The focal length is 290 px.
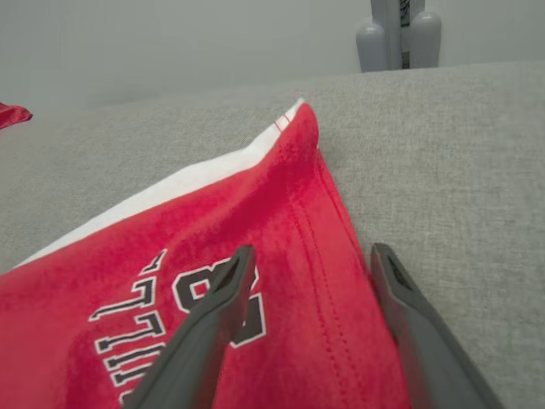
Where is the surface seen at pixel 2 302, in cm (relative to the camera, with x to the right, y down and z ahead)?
(-13.8, 5.0, 15.6)

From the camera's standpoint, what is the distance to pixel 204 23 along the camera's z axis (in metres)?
0.42

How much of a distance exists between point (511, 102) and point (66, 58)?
672mm

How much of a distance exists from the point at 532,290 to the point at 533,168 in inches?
2.34

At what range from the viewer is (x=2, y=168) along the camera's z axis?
287mm

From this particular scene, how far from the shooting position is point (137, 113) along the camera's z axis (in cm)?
26.4

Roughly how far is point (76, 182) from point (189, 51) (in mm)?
328

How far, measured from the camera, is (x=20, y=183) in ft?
0.84

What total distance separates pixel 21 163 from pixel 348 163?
300mm

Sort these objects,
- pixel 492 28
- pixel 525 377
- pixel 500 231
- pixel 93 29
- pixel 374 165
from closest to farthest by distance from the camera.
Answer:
pixel 525 377 < pixel 500 231 < pixel 374 165 < pixel 492 28 < pixel 93 29

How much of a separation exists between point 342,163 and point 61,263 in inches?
5.99

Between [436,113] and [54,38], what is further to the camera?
[54,38]

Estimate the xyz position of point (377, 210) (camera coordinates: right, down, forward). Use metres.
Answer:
(0.048, 0.003, 0.127)

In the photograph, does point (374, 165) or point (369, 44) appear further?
point (369, 44)

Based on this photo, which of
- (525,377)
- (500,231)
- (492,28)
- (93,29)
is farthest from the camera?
(93,29)

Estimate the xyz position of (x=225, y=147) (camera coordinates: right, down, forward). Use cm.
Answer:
(-3.1, -3.8, 19.4)

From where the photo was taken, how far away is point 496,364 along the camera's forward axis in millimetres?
82

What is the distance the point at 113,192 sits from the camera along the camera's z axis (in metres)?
0.20

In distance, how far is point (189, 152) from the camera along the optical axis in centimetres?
20.3

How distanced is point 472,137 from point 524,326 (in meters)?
0.09

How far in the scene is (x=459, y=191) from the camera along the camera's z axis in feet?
0.39

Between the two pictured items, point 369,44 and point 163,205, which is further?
point 369,44

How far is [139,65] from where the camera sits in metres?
0.51
